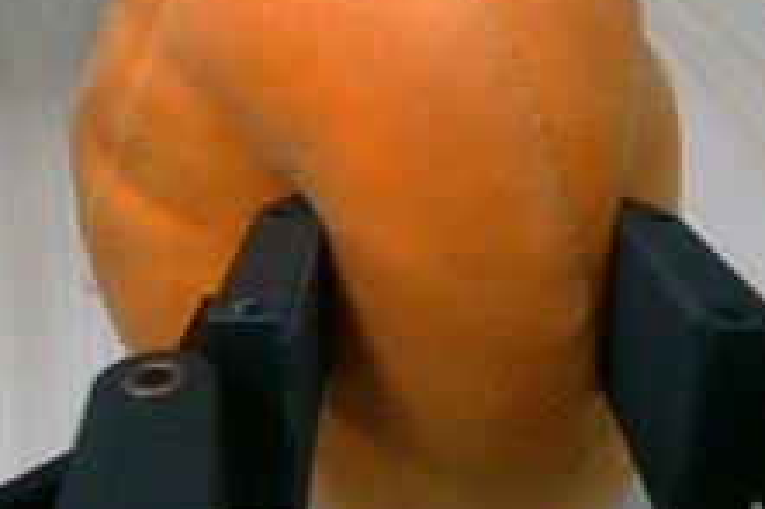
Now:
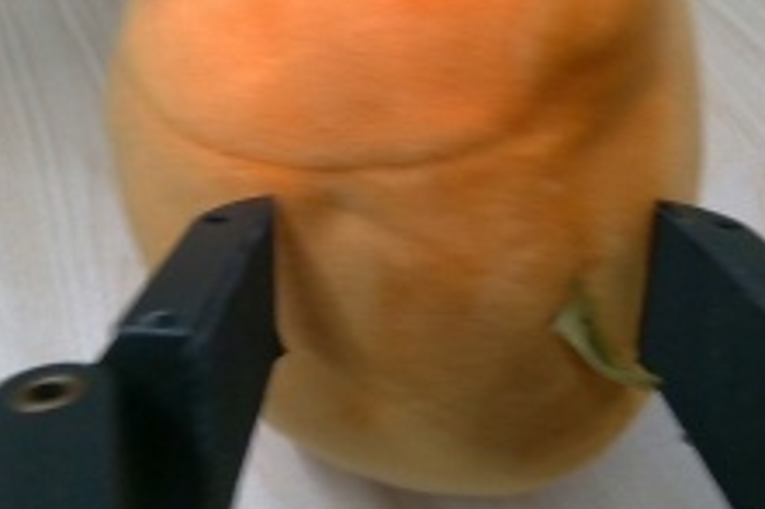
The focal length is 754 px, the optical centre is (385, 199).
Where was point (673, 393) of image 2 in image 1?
on the gripper
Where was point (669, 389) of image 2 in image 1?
on the gripper
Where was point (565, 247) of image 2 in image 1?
moved
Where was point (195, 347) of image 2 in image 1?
on the gripper
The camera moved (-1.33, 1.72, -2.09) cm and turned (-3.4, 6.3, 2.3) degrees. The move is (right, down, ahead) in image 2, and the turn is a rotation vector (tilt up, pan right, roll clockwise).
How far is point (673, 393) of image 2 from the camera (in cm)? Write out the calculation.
Same point in image 1: it moves with the camera, so can't triangulate
Depth ≈ 9.3 cm
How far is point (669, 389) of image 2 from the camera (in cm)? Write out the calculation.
Same point in image 1: it moves with the camera, so can't triangulate
Depth ≈ 9.4 cm
